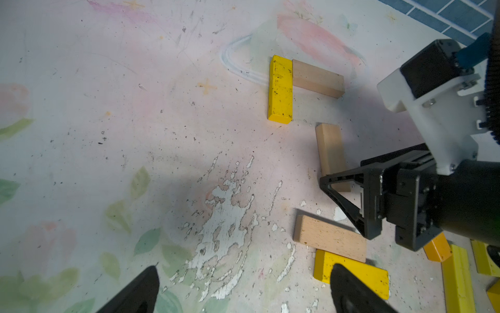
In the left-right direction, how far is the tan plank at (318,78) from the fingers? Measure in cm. 11.0 cm right
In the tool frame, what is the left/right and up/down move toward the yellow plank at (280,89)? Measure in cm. 4.8 cm right and 6.9 cm up
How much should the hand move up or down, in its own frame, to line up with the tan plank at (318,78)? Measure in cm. 8.0 cm up
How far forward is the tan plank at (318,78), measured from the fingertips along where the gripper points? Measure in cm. Approximately 22.4 cm
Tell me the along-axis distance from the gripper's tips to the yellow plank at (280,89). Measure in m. Approximately 0.191 m
